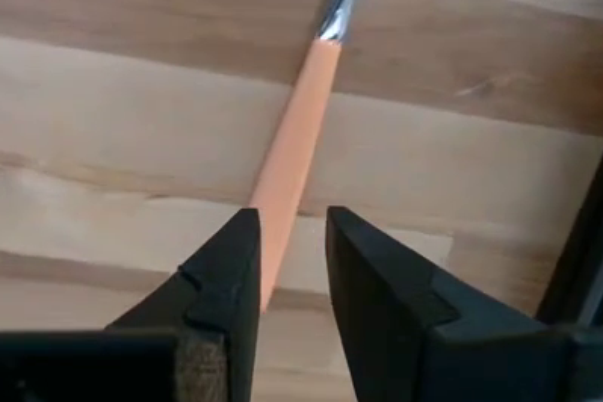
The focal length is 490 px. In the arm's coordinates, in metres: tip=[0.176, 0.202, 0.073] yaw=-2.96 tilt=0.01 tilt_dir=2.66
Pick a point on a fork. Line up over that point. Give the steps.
Fork: at (304, 111)
Spot straight below the gripper: (277, 109)
Gap right in the image ≈ 0.010 m
Gap up in the image ≈ -0.001 m
Image right, in the arm's axes = (cos(yaw), sin(yaw)) = (cos(-2.96), sin(-2.96)) = (-0.984, -0.181)
Image up, in the arm's axes = (-sin(yaw), cos(yaw)) = (0.181, -0.984)
Move = gap right × image right + gap up × image up = 0.010 × (-0.984, -0.181) + (-0.001) × (0.181, -0.984) = (-0.010, -0.001) m
Goal = tip + move = (0.176, 0.202) + (-0.010, -0.001) = (0.166, 0.201) m
Length of the move = √((-0.010)² + (-0.001)²) = 0.010 m
Lined up already (within 0.02 m)? 0.010 < 0.02, so yes
